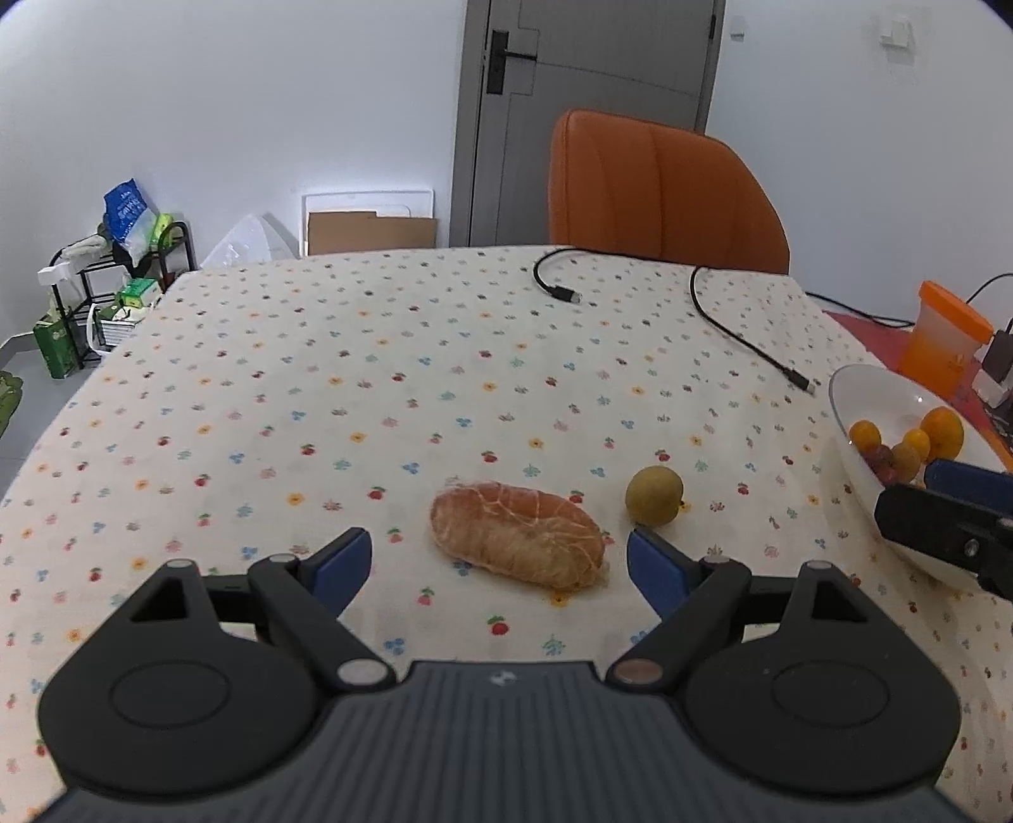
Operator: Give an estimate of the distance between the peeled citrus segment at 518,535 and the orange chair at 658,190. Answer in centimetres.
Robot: Approximately 61.1cm.
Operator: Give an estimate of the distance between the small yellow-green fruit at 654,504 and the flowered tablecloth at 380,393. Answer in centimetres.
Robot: Approximately 15.6cm.
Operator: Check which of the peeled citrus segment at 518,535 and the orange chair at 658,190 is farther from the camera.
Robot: The orange chair.
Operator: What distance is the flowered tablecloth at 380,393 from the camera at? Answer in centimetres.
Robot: Approximately 25.7cm.
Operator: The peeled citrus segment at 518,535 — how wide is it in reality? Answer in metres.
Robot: Approximately 0.036m.
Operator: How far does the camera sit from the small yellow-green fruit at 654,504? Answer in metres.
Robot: Approximately 0.192m.
